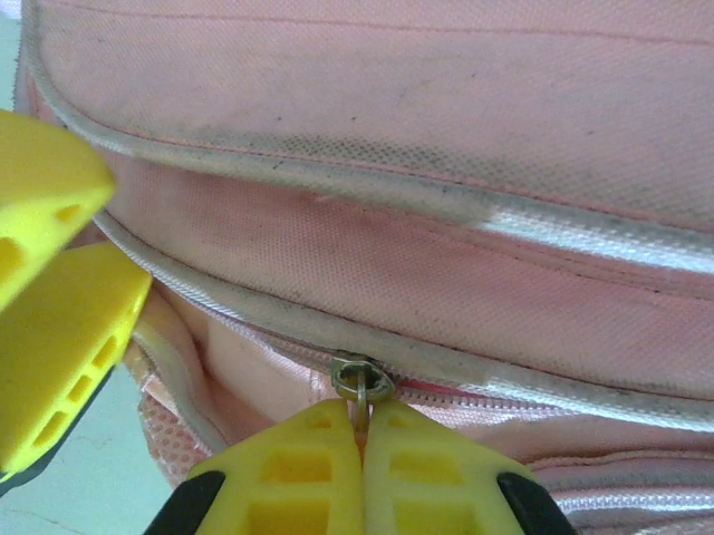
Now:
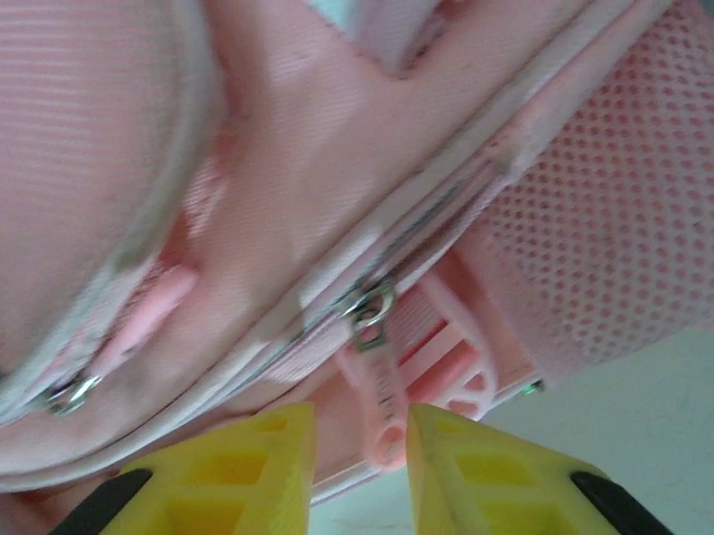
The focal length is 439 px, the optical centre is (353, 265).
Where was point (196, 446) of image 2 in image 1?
on the gripper
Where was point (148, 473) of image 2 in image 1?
on the gripper
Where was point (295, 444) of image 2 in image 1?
on the gripper
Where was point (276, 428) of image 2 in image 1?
on the gripper
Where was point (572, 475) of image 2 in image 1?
on the gripper
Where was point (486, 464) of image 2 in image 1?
on the gripper
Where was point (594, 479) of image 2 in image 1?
on the gripper
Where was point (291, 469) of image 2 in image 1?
on the gripper
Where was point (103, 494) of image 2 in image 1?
on the gripper
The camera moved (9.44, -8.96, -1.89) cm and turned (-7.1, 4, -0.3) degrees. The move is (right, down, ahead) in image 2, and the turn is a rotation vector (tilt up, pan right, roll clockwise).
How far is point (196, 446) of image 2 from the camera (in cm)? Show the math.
In image 1: it moves with the camera, so can't triangulate
Depth by eye ≈ 7.1 cm
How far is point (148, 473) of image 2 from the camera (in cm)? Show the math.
In image 1: it moves with the camera, so can't triangulate
Depth by eye ≈ 6.3 cm
